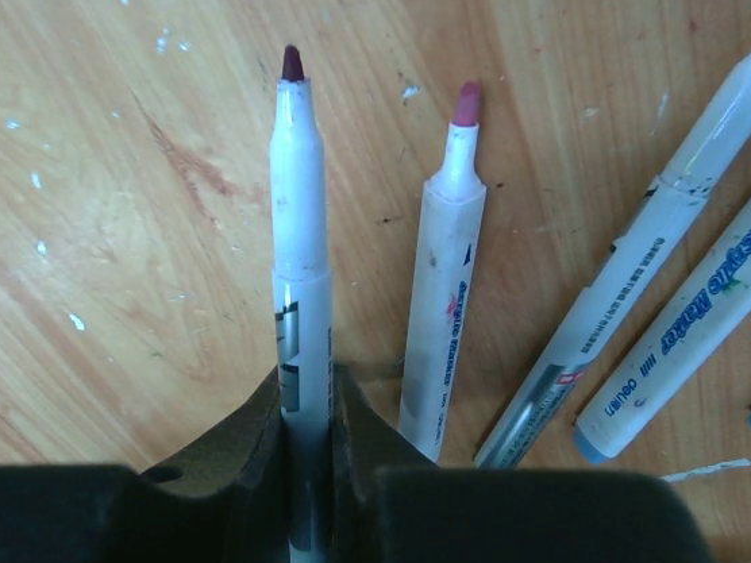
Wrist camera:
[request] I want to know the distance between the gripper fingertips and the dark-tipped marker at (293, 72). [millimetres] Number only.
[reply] 93
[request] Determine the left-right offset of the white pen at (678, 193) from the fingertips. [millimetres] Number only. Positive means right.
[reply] +69
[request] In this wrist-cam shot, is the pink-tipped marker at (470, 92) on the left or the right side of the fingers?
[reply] right
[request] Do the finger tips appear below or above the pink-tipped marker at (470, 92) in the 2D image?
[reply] below
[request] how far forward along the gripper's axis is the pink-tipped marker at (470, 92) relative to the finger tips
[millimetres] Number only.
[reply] 11
